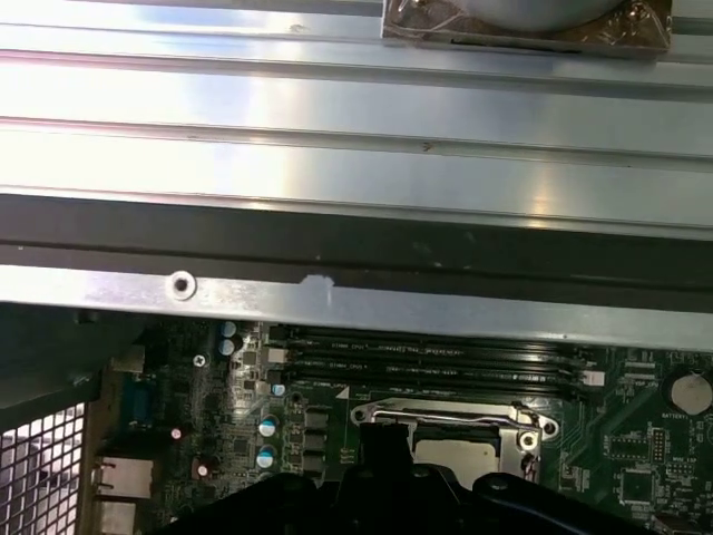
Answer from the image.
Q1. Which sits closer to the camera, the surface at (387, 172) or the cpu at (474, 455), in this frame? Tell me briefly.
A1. The cpu at (474, 455), it seems.

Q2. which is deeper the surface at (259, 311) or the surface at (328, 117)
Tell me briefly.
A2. The surface at (328, 117).

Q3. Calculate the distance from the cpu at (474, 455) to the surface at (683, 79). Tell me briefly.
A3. Around 23.8 cm.

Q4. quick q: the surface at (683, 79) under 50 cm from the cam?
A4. yes

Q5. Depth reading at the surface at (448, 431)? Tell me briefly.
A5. About 21.5 cm from the camera.

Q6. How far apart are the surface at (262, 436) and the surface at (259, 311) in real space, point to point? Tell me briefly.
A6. Close to 16.6 cm.

